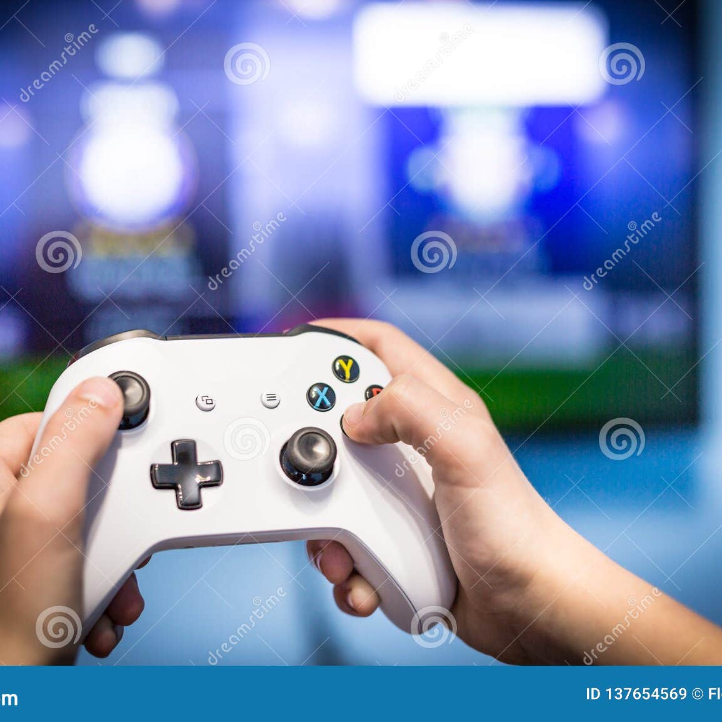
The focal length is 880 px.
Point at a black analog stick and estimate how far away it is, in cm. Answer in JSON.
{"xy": [309, 456], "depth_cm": 31.5}
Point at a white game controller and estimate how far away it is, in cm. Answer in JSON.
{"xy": [255, 463], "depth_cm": 32.1}
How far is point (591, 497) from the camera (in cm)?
41.5
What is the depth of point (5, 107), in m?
0.400
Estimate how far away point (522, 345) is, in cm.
42.3
